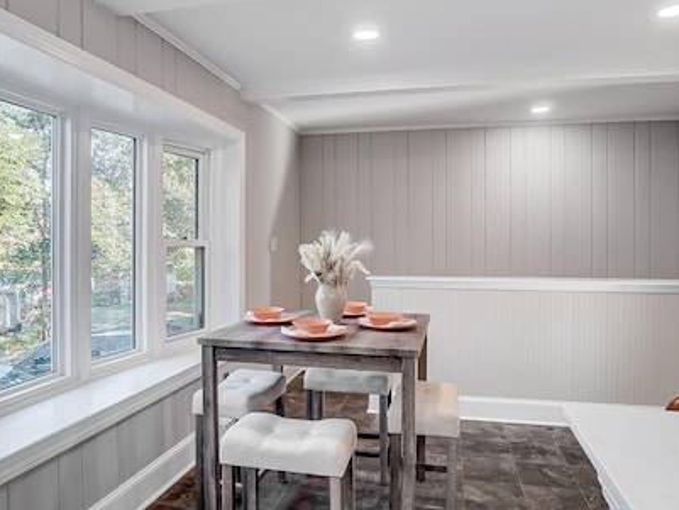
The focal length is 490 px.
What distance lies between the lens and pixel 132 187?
2900mm

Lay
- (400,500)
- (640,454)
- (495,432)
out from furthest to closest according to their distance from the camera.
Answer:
(495,432) → (400,500) → (640,454)

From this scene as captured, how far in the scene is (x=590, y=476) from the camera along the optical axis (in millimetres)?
2749

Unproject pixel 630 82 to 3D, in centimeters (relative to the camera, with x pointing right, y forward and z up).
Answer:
(182, 308, 108)

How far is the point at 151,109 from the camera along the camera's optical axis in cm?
254

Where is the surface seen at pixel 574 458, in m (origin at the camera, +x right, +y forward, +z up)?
(1.41, 2.99, -1.22)

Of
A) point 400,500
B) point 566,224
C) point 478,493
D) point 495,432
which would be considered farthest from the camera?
point 566,224

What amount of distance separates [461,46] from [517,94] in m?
1.03

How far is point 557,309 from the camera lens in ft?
11.4

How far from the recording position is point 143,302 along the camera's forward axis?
2.94 m

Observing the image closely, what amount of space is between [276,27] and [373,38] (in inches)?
21.0

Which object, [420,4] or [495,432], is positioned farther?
[495,432]

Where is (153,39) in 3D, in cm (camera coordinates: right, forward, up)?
(-95, 248, 109)

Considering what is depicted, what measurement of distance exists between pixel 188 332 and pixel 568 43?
2.93 m

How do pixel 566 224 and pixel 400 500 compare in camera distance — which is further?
pixel 566 224

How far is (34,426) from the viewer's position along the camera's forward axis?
194 cm

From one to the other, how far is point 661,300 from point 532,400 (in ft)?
3.60

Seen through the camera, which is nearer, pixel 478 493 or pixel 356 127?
pixel 478 493

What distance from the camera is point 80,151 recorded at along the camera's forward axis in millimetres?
2452

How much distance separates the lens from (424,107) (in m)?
4.08

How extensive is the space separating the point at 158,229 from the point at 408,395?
1.90 meters

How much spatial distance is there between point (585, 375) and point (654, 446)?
2635 mm

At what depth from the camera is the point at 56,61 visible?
6.14 ft
